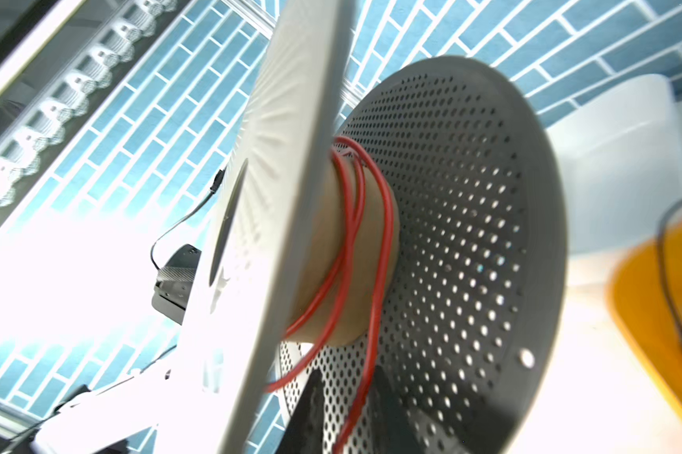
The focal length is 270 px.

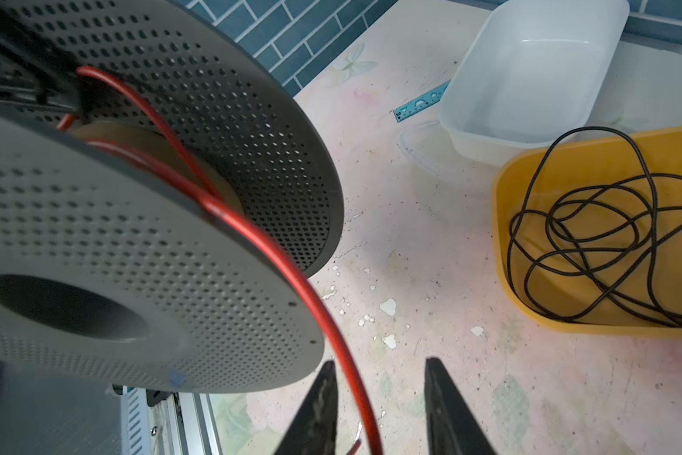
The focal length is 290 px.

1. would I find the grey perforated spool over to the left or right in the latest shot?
Left.
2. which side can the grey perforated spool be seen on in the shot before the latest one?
Right.
